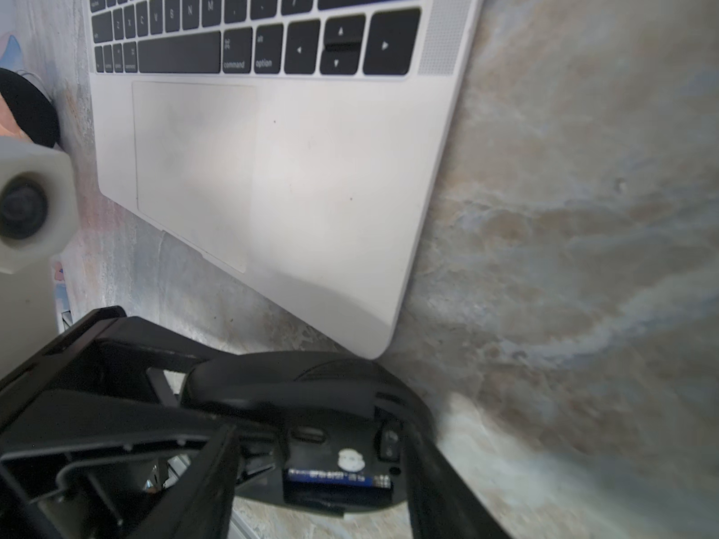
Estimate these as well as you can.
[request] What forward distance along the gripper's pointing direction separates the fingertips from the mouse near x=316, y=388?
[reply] 0.014 m.
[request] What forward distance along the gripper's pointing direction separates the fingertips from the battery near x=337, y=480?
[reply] 0.006 m.
